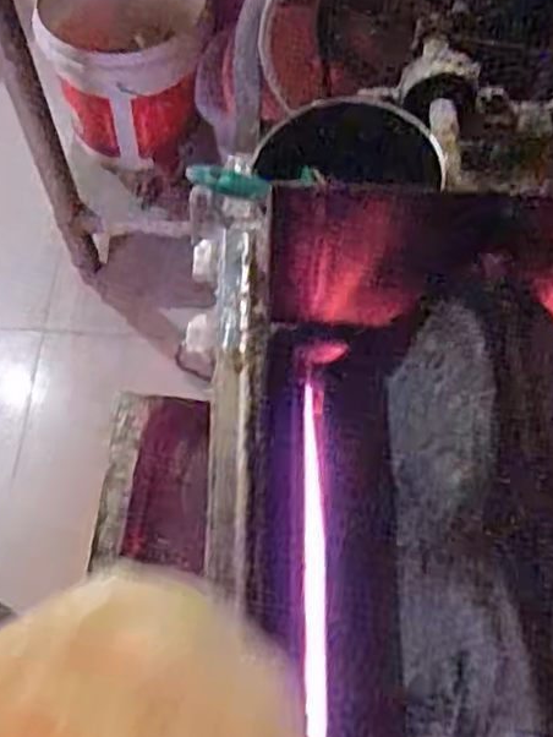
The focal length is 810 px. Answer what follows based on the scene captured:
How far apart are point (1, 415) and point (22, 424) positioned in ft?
0.125

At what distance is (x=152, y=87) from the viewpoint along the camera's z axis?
42.18 inches

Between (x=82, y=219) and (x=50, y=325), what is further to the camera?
(x=50, y=325)

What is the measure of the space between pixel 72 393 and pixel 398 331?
877 mm

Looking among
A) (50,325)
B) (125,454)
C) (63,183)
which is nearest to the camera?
(125,454)

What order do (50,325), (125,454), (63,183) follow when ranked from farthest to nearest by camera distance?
(50,325)
(63,183)
(125,454)

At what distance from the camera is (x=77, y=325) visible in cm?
138.1

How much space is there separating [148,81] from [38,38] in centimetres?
16.7

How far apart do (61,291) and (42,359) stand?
12.4cm

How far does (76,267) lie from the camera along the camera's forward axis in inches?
54.75

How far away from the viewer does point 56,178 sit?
46.16 inches

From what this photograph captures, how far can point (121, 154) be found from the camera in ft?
4.039

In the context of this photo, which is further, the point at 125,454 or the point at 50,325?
the point at 50,325

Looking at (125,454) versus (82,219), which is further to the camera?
(82,219)

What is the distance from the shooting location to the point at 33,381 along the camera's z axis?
1.356m

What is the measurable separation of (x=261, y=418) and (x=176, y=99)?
617 mm

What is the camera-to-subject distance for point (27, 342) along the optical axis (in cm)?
137.9

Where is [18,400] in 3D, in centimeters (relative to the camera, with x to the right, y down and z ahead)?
(-43.7, 5.4, 134.7)

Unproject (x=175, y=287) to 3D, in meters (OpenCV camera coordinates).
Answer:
(-0.175, -0.141, 1.371)

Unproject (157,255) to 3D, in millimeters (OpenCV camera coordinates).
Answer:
(-200, -189, 1320)

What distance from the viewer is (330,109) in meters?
0.642

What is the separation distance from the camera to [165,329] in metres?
1.385

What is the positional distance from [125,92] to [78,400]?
0.530 m
